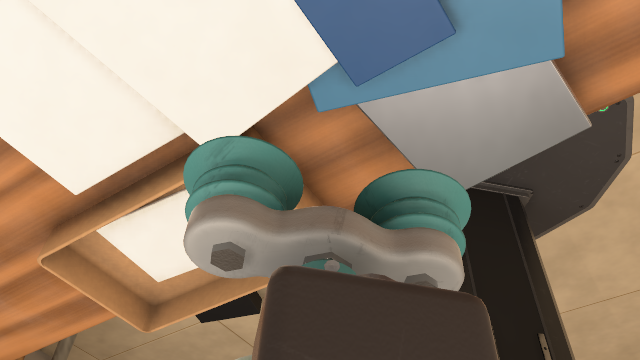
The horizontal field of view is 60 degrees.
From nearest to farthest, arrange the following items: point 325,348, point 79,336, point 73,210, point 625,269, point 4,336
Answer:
point 325,348, point 73,210, point 4,336, point 625,269, point 79,336

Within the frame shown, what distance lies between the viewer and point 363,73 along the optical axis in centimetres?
34.7

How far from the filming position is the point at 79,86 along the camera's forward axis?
0.390 meters

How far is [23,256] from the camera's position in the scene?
0.553 metres

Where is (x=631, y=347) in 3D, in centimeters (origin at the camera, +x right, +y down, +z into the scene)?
(114.0, 61.3, 202.5)

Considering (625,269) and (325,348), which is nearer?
(325,348)

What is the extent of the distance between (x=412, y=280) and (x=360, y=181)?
0.334 m

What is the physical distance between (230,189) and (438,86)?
26.5 cm

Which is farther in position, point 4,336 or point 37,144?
point 4,336

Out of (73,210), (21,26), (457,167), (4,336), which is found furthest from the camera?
(4,336)

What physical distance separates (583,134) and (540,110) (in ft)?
2.567

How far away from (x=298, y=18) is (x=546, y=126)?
0.627ft

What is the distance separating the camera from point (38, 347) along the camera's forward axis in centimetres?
66.9

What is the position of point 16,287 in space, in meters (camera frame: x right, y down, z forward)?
(-0.323, 0.114, 0.588)

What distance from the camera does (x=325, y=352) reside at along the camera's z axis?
0.067 m

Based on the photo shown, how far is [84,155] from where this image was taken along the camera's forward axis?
0.434 metres

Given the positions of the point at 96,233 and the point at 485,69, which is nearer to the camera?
the point at 485,69

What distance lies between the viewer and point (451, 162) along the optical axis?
41.5cm

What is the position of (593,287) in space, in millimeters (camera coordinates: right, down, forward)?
(888, 349, 1798)

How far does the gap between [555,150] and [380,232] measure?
107.1 cm

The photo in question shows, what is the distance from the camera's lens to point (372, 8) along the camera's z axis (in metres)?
0.320

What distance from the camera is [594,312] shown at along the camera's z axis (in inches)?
74.37

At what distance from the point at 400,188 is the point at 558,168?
1093 millimetres
